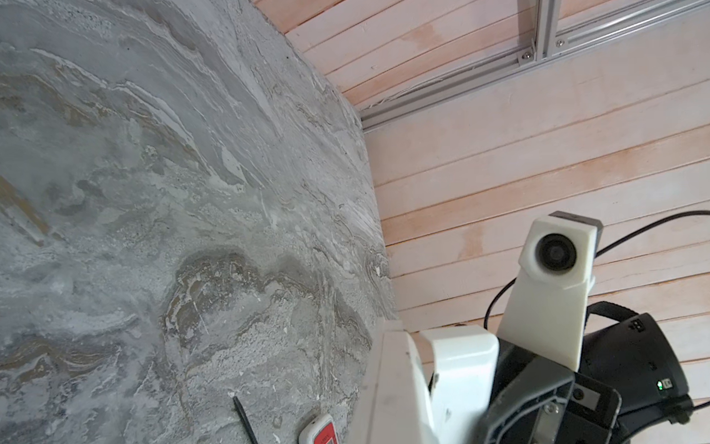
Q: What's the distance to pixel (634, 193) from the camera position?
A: 651mm
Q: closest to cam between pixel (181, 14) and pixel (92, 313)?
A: pixel (92, 313)
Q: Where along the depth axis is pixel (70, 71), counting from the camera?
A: 275mm
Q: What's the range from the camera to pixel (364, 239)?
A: 660mm
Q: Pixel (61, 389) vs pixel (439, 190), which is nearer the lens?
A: pixel (61, 389)
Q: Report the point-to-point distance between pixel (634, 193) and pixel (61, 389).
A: 819mm
